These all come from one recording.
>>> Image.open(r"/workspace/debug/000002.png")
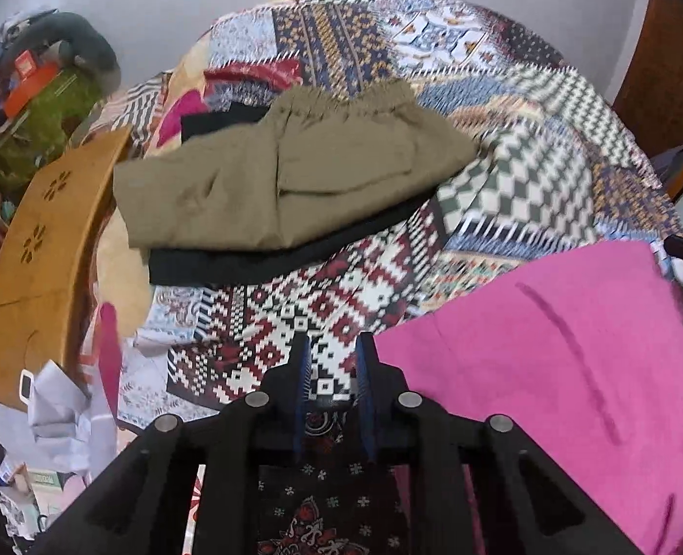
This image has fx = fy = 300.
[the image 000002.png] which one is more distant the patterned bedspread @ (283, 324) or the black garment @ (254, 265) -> The black garment.
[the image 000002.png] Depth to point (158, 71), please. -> 94.3 cm.
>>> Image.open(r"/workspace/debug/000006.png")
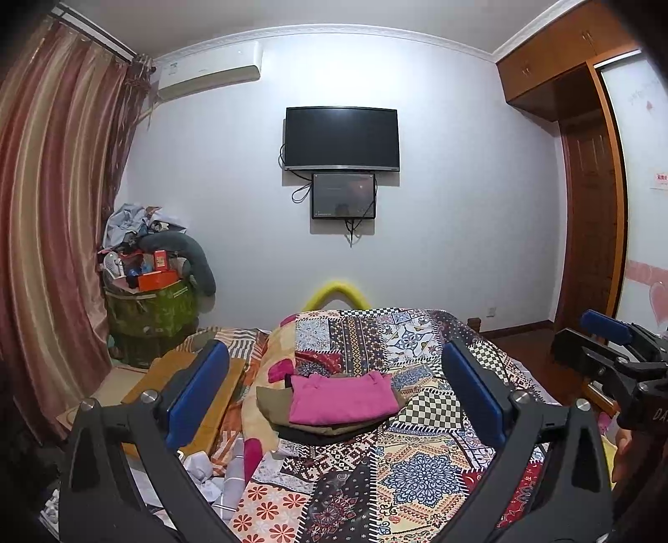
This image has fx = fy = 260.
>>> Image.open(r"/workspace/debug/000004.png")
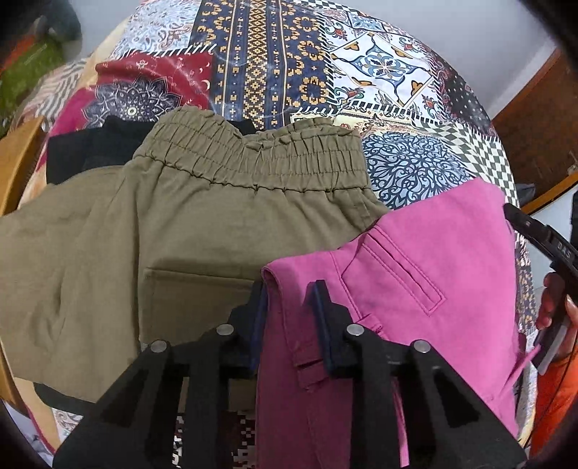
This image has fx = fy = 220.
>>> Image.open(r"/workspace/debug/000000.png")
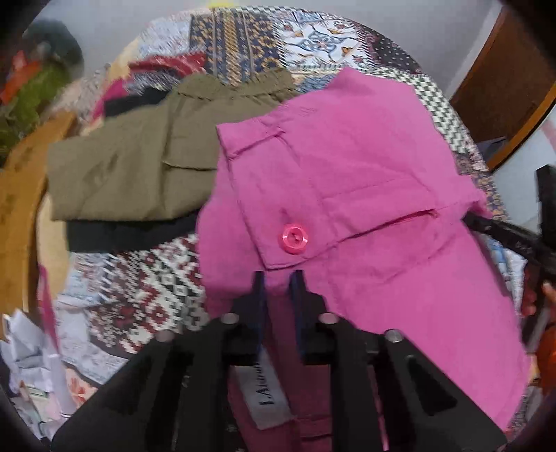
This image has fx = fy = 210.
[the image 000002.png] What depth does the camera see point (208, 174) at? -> 26.4 cm.
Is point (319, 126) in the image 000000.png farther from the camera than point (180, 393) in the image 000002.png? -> No.
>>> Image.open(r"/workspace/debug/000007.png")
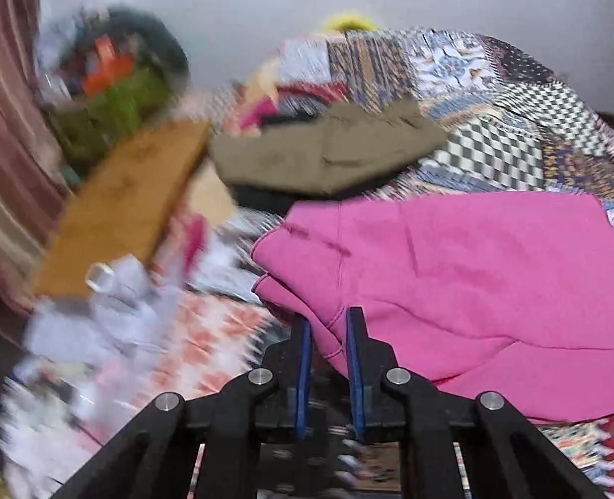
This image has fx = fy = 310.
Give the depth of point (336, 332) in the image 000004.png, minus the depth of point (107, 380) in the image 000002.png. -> -11.0 cm.
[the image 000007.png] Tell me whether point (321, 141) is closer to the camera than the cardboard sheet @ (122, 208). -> Yes.
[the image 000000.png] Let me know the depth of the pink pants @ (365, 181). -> 13.2 cm.
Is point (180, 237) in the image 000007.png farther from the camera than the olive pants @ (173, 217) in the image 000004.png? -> Yes.
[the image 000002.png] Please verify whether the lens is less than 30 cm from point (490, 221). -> Yes.
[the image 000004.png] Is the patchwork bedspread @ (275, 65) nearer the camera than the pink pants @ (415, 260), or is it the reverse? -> The pink pants.
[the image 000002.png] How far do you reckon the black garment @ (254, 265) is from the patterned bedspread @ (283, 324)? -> 6.4 cm.
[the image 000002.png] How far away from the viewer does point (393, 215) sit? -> 24.6 cm.
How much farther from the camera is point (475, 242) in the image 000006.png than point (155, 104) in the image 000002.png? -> 118.6 cm.
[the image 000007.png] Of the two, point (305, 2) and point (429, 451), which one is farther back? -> Point (305, 2).
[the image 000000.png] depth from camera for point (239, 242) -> 12.4 cm.
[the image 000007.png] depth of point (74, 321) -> 45.9 cm.
